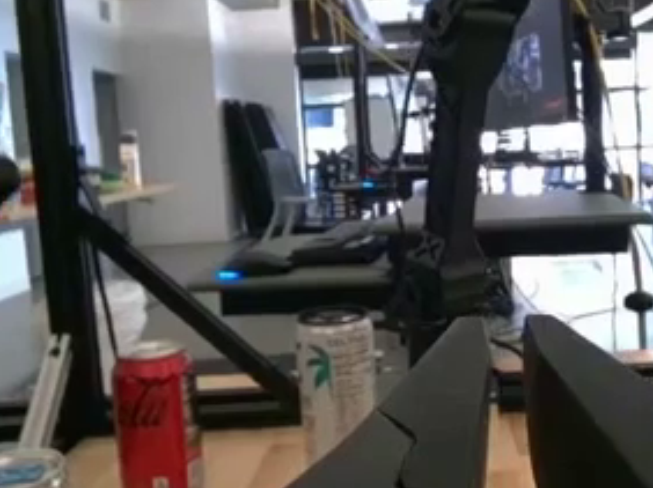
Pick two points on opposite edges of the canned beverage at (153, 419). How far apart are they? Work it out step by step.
Real size ≈ 5.9 cm
Edges: (117, 423), (196, 416)
Apparent size = √((196 - 117)² + (423 - 416)²) = 79 px
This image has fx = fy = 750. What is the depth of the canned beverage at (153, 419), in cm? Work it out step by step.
Distance = focal length × real size / apparent size = 750 × 5.9 / 79 = 56.0 cm
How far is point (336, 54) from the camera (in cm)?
516.8
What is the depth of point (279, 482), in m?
0.62
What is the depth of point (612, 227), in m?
1.22
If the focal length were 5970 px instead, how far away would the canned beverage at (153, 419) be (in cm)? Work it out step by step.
Distance = focal length × real size / apparent size = 5970 × 5.9 / 79 = 445.9 cm
